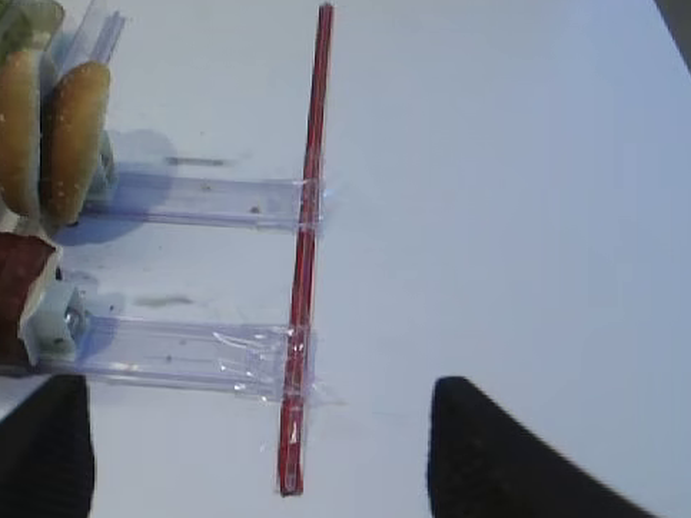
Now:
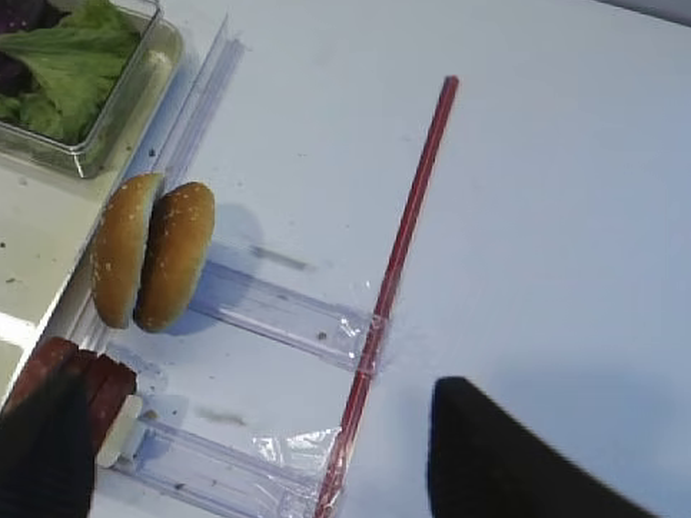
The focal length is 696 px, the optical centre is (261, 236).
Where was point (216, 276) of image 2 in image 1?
[135, 187]
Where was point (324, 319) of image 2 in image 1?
[253, 197]
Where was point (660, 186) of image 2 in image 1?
[538, 41]
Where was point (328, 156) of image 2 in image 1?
[225, 78]
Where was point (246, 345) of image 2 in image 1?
[178, 234]
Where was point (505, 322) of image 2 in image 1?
[434, 163]
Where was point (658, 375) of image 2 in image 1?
[595, 172]
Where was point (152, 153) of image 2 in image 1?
hidden
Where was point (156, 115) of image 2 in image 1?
hidden
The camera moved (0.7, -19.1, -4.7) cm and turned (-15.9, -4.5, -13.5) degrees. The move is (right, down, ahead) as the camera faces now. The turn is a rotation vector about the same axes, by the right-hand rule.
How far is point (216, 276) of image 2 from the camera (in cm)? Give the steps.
Match in image 1: (135, 187)
Lens distortion: small
Without the rotation = (135, 187) rotated by (15.9, 4.5, 13.5) degrees = (224, -37)
Disparity in y = -37 - 276 = -313 px
Pixels from centre = -37 - 236 = -273 px
Depth = (focal length * move down - pixels from centre * move ahead) / disparity = (696 * (-19.1) - (-273) * (-4.7)) / (-313) = (-13293.6 - 1283.1) / (-313) = -14576.7 / (-313) = 46.6 cm
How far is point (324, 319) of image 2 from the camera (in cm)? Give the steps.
Match in image 1: (253, 197)
Lens distortion: small
Without the rotation = (253, 197) rotated by (15.9, 4.5, 13.5) degrees = (342, 2)
Disparity in y = 2 - 319 = -317 px
Pixels from centre = 2 - 236 = -234 px
Depth = (focal length * move down - pixels from centre * move ahead) / disparity = (696 * (-19.1) - (-234) * (-4.7)) / (-317) = (-13293.6 - 1099.8) / (-317) = -14393.4 / (-317) = 45.4 cm
